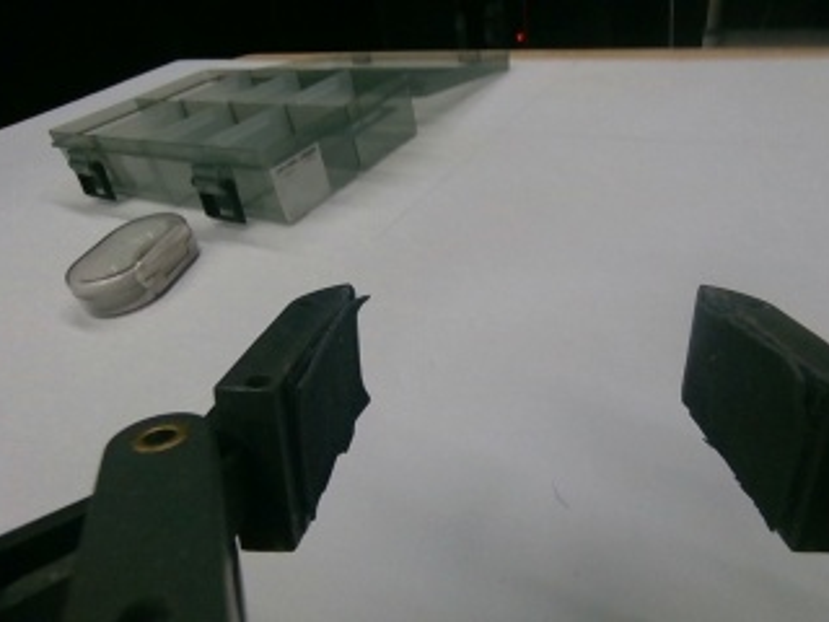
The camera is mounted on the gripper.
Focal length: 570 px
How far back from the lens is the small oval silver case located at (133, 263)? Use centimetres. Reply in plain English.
Seen from the camera, the small oval silver case located at (133, 263) lies at a depth of 25 cm.

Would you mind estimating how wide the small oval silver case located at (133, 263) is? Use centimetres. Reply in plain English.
Measured across, the small oval silver case located at (133, 263) comes to 6 cm.

